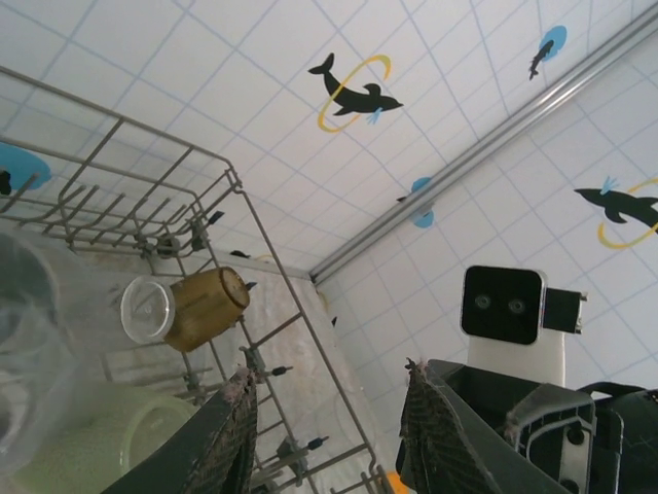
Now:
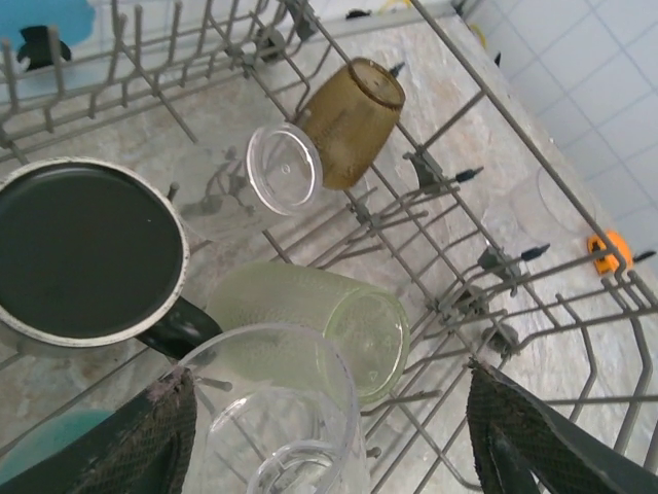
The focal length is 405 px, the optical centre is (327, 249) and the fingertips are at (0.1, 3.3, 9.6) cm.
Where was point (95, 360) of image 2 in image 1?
out of view
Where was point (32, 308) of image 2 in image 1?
out of view
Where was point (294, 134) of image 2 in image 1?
[164, 289]
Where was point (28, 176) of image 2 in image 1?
out of view
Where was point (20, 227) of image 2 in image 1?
out of view
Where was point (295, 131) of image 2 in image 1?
[166, 288]
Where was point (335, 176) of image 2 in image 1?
[180, 339]
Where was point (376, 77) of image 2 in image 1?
[236, 284]
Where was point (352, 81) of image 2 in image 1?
[218, 279]
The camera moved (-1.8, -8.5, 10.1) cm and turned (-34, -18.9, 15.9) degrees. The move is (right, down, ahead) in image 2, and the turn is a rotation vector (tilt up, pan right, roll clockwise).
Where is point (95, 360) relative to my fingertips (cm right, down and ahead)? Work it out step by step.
Match in image 1: out of view, so can't triangulate
Depth by eye ≈ 26.6 cm
Right of the camera ≈ -15.5 cm
Down from the camera ≈ 7.4 cm
Offset = (right, down, depth) - fingertips = (-15.5, 7.4, 26.6) - (0.1, 3.3, 9.6) = (-15.6, 4.1, 17.0) cm
Between the fingers? no
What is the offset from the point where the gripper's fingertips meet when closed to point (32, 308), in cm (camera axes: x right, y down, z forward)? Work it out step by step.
Match in image 1: out of view, so can't triangulate
Depth by eye ≈ 14.6 cm
Right of the camera ≈ -10.8 cm
Down from the camera ≈ 2.2 cm
Offset = (right, down, depth) - fingertips = (-10.8, 2.2, 14.6) - (0.1, 3.3, 9.6) = (-10.9, -1.1, 5.0) cm
Between the fingers? no
